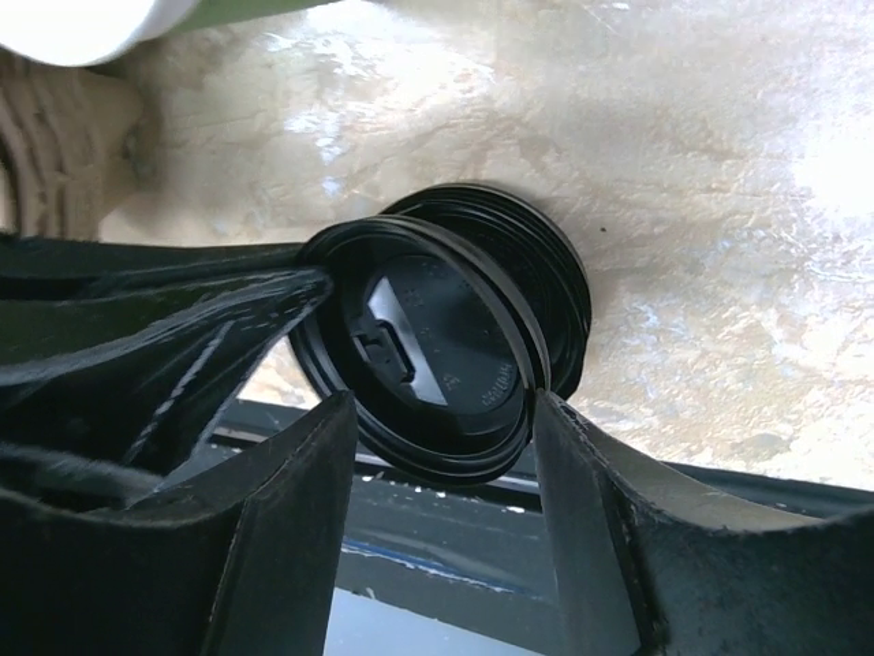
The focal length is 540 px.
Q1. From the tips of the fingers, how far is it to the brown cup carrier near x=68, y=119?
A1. ~181 mm

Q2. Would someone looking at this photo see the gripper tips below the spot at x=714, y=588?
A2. no

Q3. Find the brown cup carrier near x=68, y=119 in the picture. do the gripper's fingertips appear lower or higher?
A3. lower

